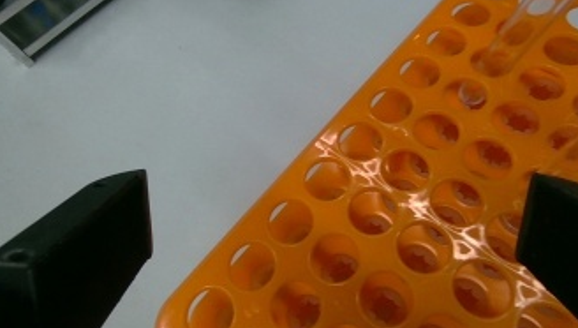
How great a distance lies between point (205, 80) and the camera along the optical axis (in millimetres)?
259

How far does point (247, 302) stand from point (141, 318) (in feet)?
0.27

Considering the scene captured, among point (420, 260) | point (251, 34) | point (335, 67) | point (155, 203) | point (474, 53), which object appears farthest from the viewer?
point (251, 34)

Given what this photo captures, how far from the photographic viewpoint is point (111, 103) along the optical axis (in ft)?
0.87

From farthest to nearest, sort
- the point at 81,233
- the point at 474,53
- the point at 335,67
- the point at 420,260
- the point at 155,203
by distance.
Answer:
the point at 335,67
the point at 155,203
the point at 474,53
the point at 420,260
the point at 81,233

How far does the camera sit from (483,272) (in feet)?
0.43

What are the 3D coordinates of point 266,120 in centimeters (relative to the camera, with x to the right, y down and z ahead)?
(-1.3, -2.6, 23.4)

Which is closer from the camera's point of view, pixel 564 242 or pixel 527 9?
pixel 564 242

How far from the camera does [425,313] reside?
0.13 meters

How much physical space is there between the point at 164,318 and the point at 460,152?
13.0 cm

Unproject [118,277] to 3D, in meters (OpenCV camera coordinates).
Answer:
(-0.035, 0.023, 0.080)

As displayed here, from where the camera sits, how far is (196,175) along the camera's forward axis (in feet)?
0.74

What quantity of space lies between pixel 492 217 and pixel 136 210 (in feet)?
0.39

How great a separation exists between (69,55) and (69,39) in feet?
0.06

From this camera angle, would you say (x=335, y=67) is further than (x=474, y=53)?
Yes

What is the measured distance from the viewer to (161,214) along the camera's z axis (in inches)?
8.58

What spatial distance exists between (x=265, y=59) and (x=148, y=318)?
170 mm

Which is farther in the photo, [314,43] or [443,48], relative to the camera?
[314,43]

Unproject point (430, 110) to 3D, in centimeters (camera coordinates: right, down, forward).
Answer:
(6.1, -2.3, 16.2)

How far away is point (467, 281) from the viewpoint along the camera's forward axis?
131 millimetres

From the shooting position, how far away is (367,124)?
0.543ft

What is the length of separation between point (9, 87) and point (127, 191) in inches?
11.18

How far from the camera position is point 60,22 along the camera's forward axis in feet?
0.98
